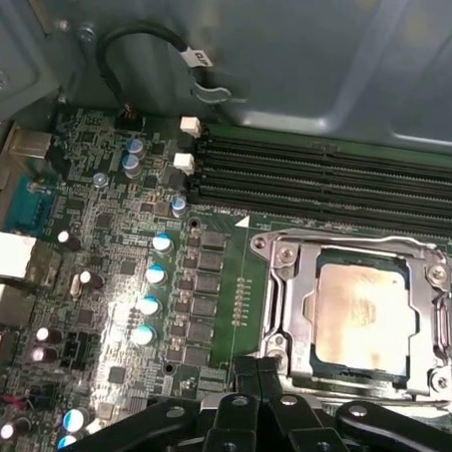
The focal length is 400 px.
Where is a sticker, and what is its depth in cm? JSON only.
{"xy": [196, 58], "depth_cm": 17.0}
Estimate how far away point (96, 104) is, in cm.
20.8
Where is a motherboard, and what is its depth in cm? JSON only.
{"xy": [171, 272], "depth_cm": 18.1}
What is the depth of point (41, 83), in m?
0.150
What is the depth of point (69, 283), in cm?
17.8
